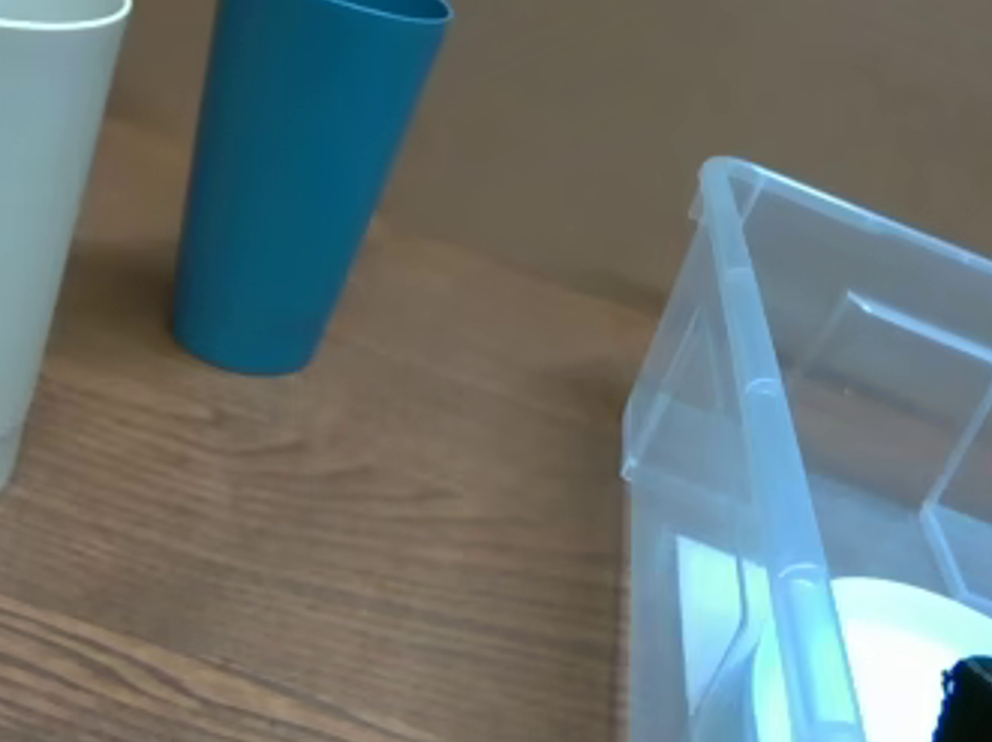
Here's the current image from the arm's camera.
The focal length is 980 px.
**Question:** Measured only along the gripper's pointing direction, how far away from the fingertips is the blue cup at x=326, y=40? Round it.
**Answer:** ~28 centimetres.

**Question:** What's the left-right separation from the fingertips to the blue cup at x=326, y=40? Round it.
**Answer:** 5 centimetres left.

